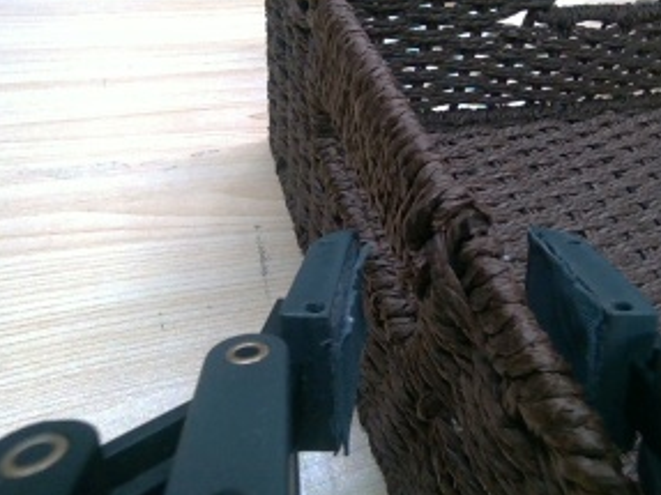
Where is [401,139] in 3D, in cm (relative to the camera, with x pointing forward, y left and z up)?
(9.1, -1.3, 2.0)

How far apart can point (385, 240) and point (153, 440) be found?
6.0 centimetres

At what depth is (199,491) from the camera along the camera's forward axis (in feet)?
0.166

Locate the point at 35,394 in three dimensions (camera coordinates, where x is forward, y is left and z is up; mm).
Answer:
(190, 103, -52)

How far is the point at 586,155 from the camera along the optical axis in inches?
10.14

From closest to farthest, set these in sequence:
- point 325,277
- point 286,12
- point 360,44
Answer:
1. point 325,277
2. point 360,44
3. point 286,12

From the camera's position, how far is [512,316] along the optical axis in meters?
0.070

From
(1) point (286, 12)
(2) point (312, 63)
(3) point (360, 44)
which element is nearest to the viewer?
(3) point (360, 44)

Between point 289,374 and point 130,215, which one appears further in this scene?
point 130,215

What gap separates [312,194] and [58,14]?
0.263 metres

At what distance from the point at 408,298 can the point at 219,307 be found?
131mm

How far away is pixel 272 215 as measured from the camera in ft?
0.808

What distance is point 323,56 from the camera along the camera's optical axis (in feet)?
0.468

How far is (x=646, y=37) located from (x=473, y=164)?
12.9 cm

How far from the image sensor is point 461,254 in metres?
0.079

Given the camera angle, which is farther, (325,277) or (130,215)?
(130,215)

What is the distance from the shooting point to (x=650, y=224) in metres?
0.229

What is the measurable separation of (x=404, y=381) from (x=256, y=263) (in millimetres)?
132

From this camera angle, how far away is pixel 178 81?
1.008ft

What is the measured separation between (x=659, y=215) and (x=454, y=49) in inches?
5.23

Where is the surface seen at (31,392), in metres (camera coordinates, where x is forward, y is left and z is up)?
(0.191, 0.105, -0.051)

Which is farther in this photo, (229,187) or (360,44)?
(229,187)

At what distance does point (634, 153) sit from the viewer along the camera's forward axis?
0.261m
